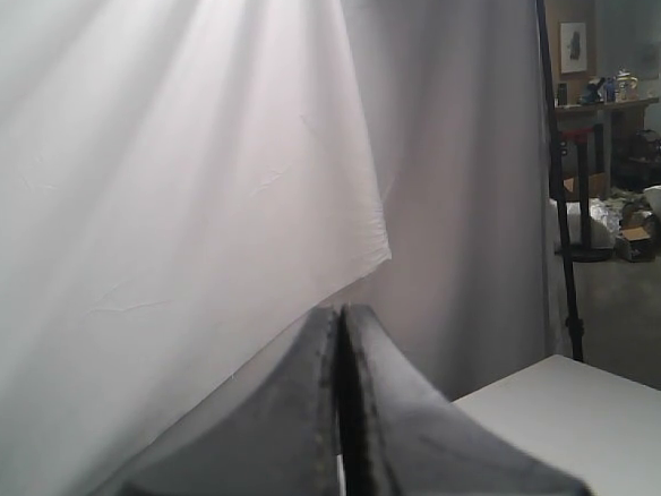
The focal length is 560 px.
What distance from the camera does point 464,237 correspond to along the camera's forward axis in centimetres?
100.8

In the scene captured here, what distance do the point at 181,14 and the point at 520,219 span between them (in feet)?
2.26

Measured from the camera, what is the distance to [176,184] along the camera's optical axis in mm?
811

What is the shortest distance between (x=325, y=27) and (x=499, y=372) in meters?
0.69

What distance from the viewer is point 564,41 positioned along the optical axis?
126.60 inches

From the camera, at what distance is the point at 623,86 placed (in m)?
3.29

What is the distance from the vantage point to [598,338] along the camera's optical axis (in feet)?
7.32

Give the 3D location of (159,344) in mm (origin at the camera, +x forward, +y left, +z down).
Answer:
(817, 247, 139)

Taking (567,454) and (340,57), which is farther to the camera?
(340,57)

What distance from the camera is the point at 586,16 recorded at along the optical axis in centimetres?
324.0

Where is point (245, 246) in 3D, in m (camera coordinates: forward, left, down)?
(0.856, 0.131, -0.003)

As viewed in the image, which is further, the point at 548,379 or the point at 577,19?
the point at 577,19

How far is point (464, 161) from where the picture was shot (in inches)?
39.15

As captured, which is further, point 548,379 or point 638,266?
point 638,266

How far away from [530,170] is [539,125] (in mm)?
87

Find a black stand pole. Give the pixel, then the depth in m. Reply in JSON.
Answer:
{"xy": [558, 201], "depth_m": 1.088}

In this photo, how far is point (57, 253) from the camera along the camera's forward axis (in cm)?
76.4

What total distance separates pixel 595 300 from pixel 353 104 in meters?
2.03
